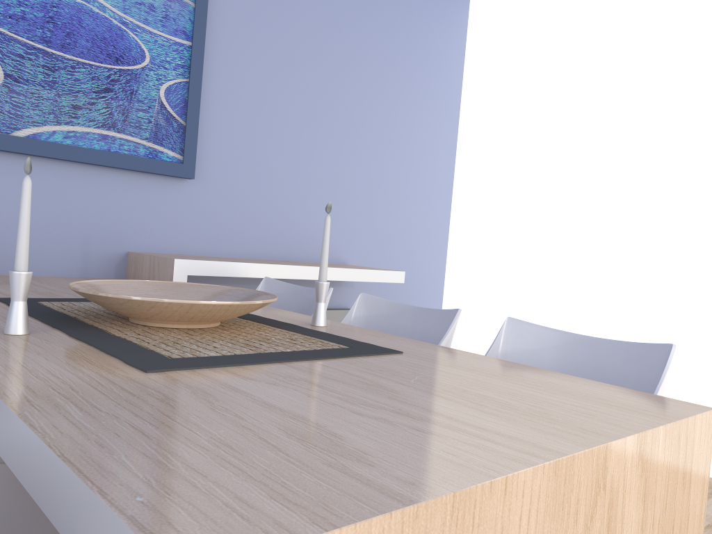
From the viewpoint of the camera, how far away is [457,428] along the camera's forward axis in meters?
0.81

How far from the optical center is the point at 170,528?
47cm

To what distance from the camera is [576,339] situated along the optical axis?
5.18 feet

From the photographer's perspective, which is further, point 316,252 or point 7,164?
point 316,252

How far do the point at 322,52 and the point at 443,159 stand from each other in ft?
3.76

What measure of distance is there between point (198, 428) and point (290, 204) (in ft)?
8.62

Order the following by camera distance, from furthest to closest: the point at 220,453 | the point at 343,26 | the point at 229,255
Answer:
the point at 343,26
the point at 229,255
the point at 220,453

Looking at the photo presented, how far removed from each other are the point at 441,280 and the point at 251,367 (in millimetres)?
3173

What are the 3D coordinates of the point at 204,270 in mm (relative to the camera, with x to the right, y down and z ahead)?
(-607, 15, 2474)

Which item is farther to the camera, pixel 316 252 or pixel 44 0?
pixel 316 252

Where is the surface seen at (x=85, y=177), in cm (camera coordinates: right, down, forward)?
(-113, -37, 258)

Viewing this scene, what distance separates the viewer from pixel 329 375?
107 centimetres

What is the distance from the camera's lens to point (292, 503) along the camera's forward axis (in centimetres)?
53

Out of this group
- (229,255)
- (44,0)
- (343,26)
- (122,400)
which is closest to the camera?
(122,400)

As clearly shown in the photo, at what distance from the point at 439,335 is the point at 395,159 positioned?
82.8 inches

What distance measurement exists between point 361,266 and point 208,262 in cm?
116

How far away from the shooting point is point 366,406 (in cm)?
88

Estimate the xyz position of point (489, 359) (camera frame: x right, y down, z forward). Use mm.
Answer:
(301, 208, 1395)

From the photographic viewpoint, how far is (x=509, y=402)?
986 millimetres

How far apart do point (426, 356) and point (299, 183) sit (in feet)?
6.92

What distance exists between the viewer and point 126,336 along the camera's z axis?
50.3 inches

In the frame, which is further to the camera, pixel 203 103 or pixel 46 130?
pixel 203 103

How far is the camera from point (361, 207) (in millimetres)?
3629
